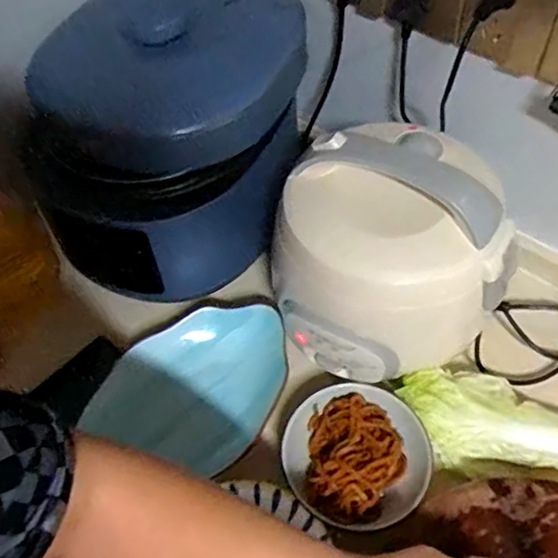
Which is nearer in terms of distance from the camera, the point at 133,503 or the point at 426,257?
the point at 133,503

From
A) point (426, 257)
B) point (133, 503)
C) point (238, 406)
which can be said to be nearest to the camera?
point (133, 503)

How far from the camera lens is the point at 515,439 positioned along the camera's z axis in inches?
23.38

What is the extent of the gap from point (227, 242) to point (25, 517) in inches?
14.89

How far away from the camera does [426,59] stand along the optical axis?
63.7 cm

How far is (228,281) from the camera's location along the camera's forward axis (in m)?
0.705

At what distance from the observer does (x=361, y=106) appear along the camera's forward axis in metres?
0.741

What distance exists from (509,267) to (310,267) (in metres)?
0.183

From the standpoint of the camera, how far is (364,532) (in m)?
0.552

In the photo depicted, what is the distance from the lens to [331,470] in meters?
0.567

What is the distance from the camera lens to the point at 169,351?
2.189ft

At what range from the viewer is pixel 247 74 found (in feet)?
1.970

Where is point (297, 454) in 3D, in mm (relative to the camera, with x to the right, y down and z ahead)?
(19, 171, 600)

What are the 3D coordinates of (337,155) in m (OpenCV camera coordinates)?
(0.055, -0.115, 0.557)

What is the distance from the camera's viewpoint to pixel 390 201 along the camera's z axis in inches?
21.34

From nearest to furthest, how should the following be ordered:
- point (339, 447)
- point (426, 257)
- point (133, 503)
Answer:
point (133, 503) < point (426, 257) < point (339, 447)

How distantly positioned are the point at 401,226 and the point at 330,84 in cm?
29.5

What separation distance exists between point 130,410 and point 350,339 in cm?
24.2

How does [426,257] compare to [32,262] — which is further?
[32,262]

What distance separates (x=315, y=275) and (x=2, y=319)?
0.402 meters

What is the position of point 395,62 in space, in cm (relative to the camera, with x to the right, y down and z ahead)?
(13.1, -24.3, 67.2)

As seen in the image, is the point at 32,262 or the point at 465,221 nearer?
the point at 465,221

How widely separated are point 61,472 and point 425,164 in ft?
1.304
